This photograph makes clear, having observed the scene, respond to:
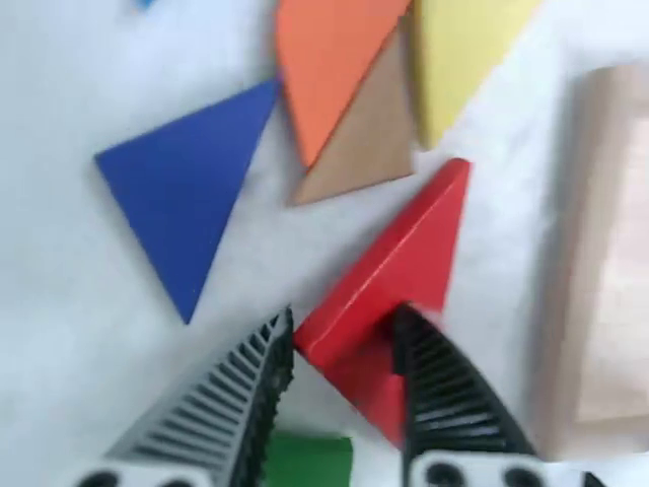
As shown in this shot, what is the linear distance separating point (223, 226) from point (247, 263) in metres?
0.01

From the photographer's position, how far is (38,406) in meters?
0.12

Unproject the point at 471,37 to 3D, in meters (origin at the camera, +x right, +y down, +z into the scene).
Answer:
(0.032, -0.045, 0.099)

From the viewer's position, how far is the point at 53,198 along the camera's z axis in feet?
0.36

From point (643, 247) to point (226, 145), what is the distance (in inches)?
4.59

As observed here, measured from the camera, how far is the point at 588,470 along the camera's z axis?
152 mm

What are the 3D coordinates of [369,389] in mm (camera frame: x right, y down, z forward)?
(12, 39, 122)

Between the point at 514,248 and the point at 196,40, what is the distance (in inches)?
3.76

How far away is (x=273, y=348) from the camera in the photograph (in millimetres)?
105

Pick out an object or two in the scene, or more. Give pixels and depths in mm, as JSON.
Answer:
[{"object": "red triangle", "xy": [417, 245], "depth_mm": 111}]

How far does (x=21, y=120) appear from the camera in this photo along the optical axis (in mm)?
103

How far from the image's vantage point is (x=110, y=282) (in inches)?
4.57

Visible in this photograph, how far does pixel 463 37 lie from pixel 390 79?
0.02 metres

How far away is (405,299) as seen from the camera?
4.61 inches

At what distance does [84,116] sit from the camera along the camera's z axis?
105 mm

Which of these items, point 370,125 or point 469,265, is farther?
point 469,265

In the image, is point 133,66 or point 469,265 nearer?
point 133,66
